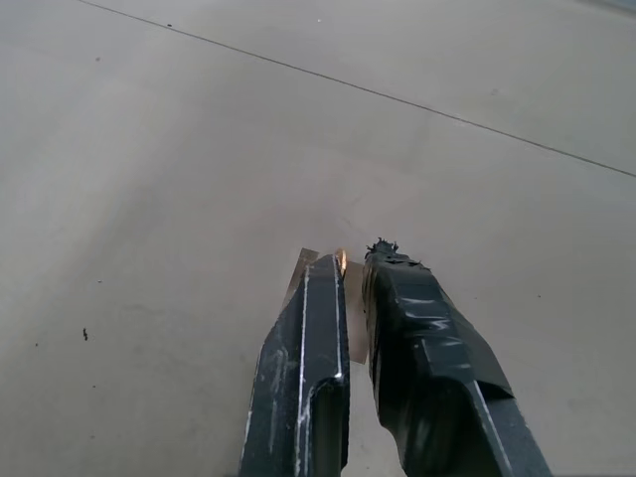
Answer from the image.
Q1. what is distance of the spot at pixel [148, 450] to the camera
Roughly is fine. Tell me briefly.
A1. Depth: 11cm.

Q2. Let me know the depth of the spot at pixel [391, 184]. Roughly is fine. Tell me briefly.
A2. About 15cm from the camera.

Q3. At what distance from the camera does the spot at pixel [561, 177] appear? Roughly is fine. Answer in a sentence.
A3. It's about 15cm away.

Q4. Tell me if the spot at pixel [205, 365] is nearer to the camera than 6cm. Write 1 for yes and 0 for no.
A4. 0

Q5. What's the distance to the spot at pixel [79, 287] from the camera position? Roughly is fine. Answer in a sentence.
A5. It's 13cm away.

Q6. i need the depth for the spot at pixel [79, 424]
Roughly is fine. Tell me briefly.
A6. Roughly 12cm from the viewpoint.

